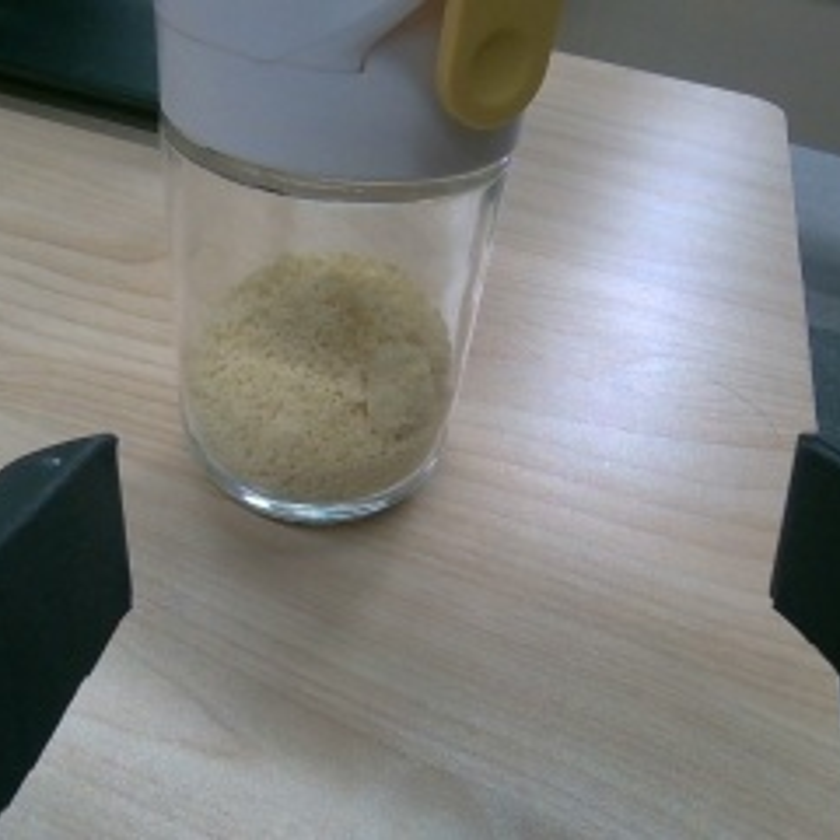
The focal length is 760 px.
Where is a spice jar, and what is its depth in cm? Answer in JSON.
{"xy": [334, 176], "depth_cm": 10.8}
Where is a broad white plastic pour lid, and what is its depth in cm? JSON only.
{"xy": [299, 78], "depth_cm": 9.9}
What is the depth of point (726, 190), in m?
0.338
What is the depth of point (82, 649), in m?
0.083
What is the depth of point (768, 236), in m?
0.308
